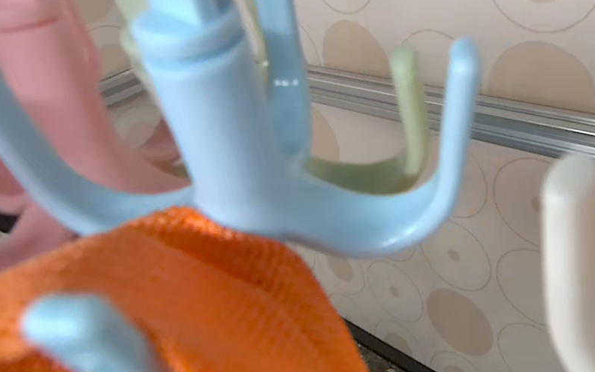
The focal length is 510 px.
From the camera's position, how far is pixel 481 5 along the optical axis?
0.416m

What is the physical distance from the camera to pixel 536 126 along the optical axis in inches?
16.10

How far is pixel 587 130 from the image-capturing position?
1.240ft

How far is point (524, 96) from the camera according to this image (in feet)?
1.400

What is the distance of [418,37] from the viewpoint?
1.591ft

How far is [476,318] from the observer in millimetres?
637
